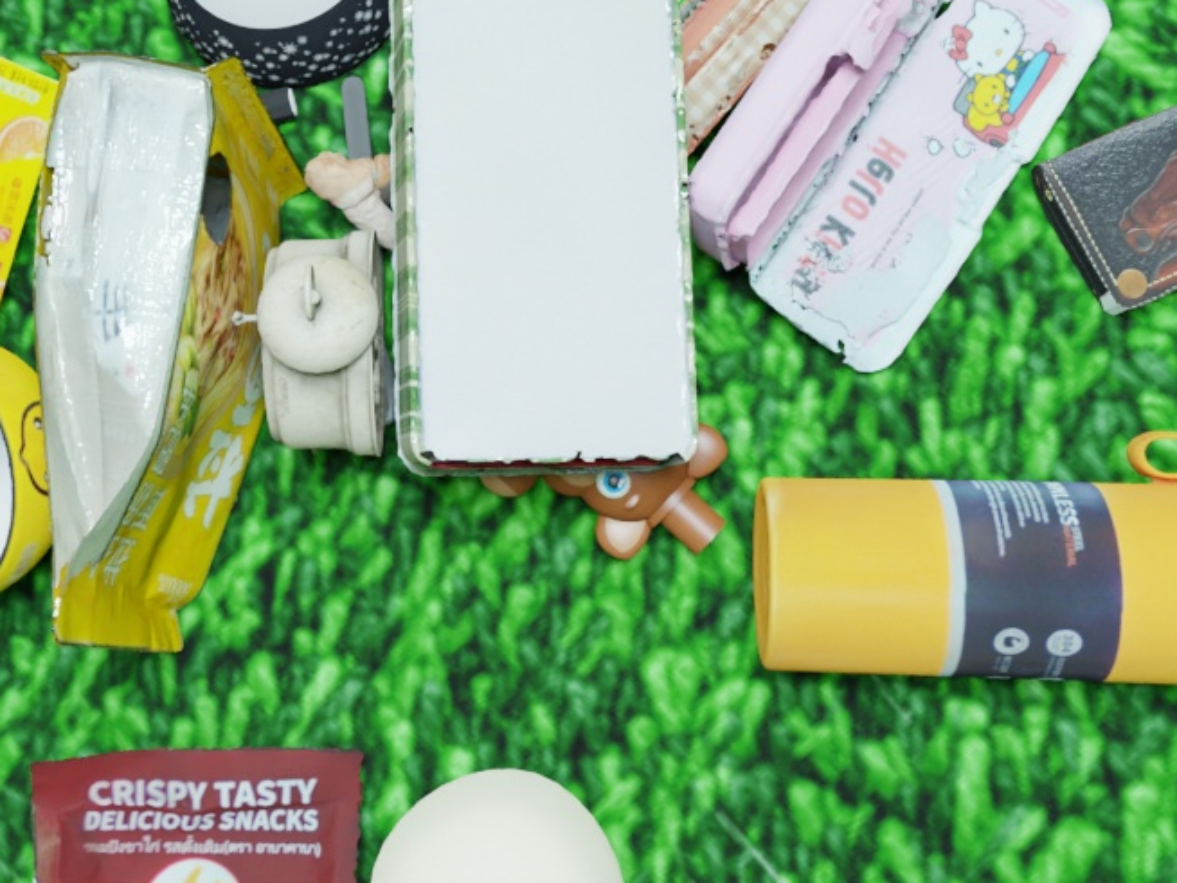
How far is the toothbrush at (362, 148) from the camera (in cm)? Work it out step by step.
Opposite edges: (351, 75), (389, 423)
True span across the view ≈ 15.9 cm
Span in pixels = sqrt((389 - 351)^2 + (423 - 75)^2) = 350 px
Focal length ≈ 1650 px
Distance = focal length * true span / span in pixels = 1650 * 15.9 / 350 = 75.0 cm
